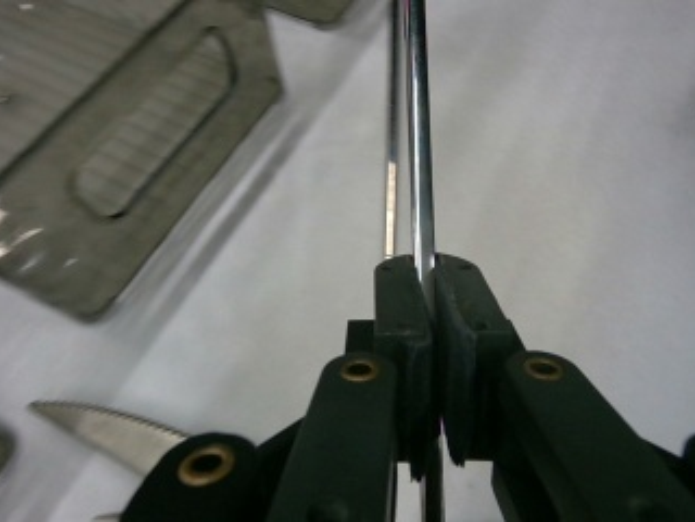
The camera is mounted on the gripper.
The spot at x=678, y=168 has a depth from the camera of 20.7 cm.
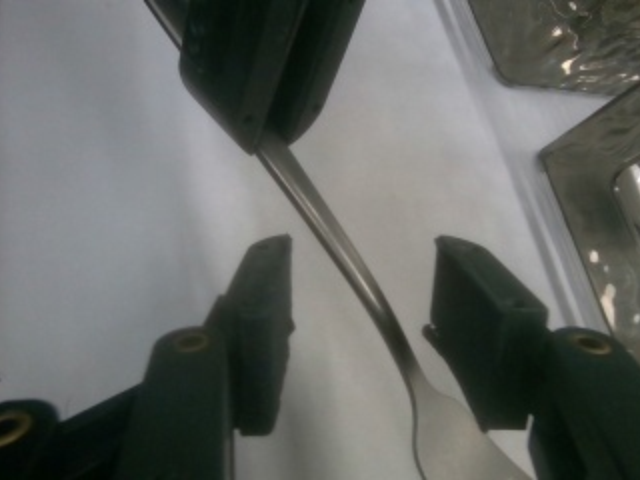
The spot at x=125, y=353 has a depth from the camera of 12.8 cm.
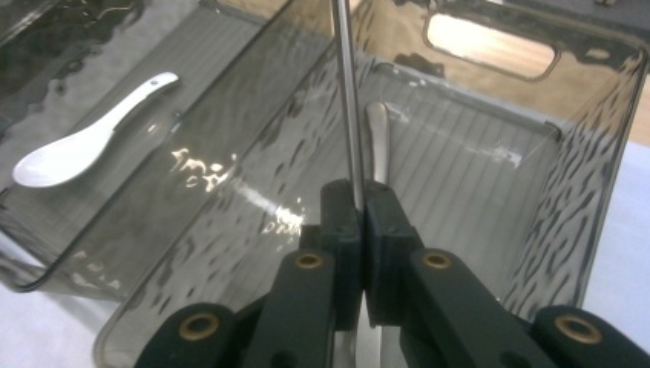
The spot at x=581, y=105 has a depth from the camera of 21.9 cm.
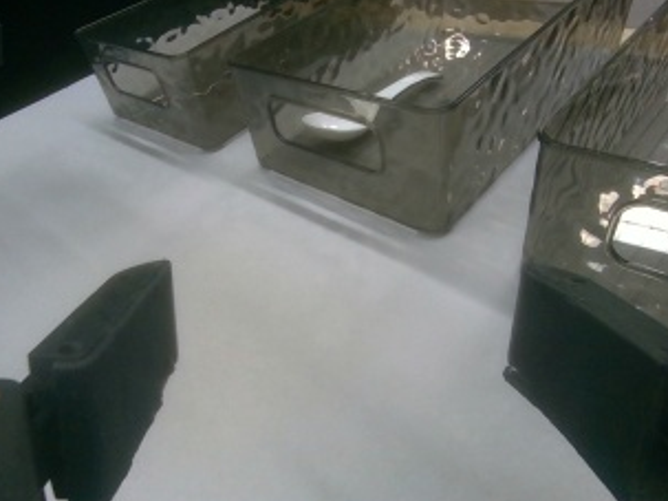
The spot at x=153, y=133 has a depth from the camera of 40.2 cm.
